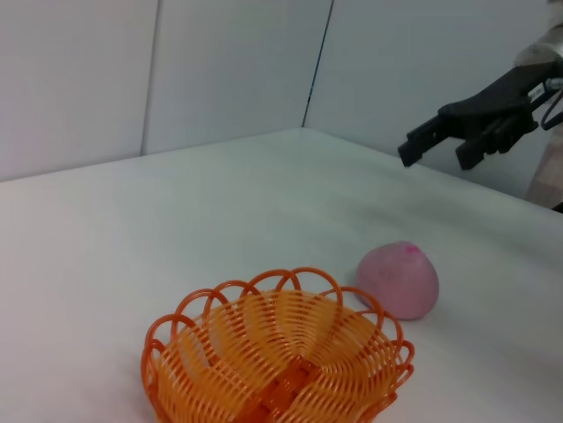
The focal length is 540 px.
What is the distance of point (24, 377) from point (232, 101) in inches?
18.95

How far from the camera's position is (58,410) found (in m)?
0.258

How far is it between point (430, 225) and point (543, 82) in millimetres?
188

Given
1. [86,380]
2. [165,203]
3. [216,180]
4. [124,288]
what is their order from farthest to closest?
1. [216,180]
2. [165,203]
3. [124,288]
4. [86,380]

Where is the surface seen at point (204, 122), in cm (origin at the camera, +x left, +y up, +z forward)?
(9.5, 11.0, 66.4)

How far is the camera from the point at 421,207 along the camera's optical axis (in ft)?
2.116

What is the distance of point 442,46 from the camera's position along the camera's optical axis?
0.768 m

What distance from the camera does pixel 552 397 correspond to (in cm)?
35.1

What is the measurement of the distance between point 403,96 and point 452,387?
21.80 inches

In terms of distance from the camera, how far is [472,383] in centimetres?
34.6

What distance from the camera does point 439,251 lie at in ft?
1.743

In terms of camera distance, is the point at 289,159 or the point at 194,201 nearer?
the point at 194,201

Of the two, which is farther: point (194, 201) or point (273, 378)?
point (194, 201)

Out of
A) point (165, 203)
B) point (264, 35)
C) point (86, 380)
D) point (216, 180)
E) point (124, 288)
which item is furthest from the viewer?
point (264, 35)

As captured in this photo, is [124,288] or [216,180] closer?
[124,288]

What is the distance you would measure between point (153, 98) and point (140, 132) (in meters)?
0.038

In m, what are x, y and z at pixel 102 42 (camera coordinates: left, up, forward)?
(0.162, 0.153, 0.492)

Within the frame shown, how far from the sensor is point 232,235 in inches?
18.37

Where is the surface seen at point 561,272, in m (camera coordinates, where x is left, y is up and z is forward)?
(-0.283, -0.061, 0.552)

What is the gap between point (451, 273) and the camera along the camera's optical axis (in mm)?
494

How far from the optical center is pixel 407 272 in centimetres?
38.2

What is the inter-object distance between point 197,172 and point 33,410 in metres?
0.366

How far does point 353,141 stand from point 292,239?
416mm
